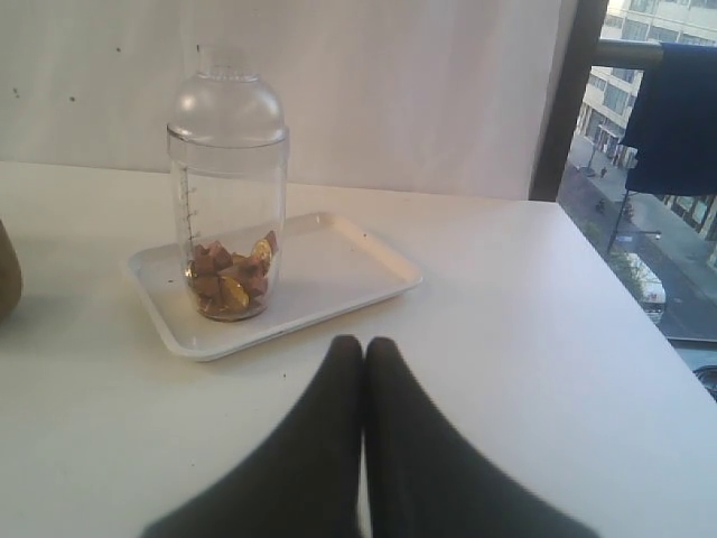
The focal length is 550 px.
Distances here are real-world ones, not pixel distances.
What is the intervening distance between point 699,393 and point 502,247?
25.2 cm

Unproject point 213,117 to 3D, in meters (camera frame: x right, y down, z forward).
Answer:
(-0.099, -0.088, 0.383)

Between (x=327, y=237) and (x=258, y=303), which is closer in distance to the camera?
(x=258, y=303)

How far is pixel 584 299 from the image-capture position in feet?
1.752

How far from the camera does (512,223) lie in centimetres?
68.8

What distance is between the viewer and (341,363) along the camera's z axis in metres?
0.102

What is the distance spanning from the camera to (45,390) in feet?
1.233

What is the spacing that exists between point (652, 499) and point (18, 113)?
0.790 meters

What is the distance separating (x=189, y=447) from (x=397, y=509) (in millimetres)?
316

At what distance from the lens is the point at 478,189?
2.422 feet

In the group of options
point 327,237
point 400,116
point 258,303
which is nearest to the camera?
point 258,303

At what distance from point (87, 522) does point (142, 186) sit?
0.487 metres

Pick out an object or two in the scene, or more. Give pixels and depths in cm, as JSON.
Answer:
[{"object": "tray", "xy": [336, 269], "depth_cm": 54.8}, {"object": "measuring cup", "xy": [227, 191], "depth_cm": 40.3}]

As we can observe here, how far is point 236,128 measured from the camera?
1.269 feet

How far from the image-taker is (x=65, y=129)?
2.375 ft

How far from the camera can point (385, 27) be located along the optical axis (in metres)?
0.650

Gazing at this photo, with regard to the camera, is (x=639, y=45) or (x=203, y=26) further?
(x=639, y=45)

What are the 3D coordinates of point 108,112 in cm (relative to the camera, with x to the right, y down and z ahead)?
(-31.8, -16.9, 71.1)
